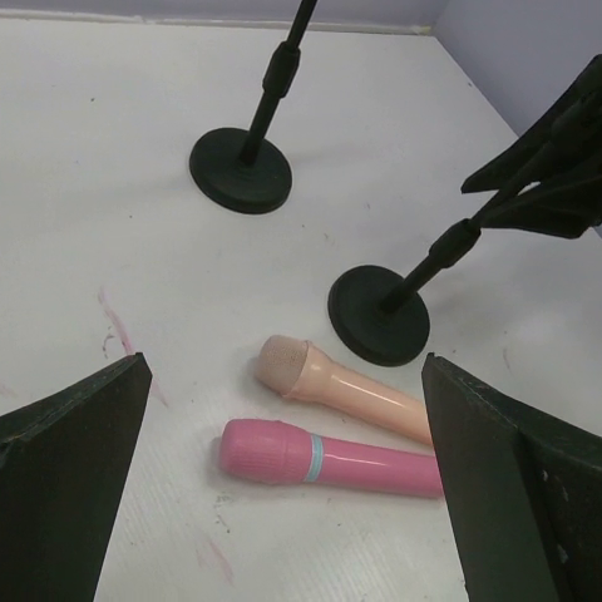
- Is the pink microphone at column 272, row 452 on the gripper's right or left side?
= left
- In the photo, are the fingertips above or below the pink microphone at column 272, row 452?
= above
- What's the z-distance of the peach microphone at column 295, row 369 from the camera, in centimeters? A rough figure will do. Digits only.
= 40
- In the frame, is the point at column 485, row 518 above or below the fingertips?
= below
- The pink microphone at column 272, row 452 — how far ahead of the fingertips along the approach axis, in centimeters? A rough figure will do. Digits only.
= 6
